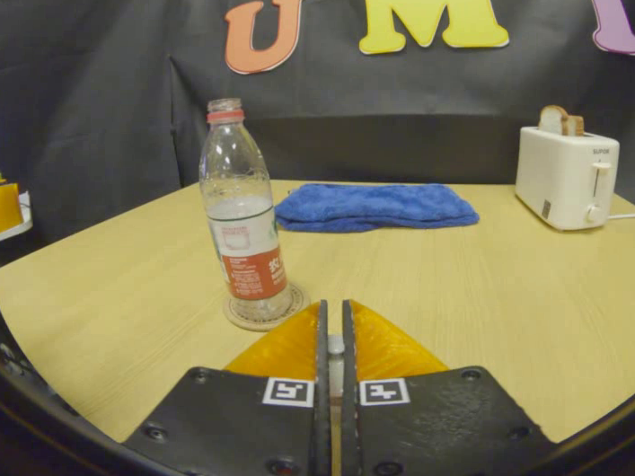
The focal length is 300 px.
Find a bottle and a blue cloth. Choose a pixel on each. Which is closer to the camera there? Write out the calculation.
Bottle: at (233, 167), depth ≈ 20.2 cm
Blue cloth: at (321, 207), depth ≈ 50.5 cm
Depths: 20.2 < 50.5
Answer: bottle
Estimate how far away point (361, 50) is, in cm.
63.7
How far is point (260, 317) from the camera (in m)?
0.246
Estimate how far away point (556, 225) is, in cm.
36.2
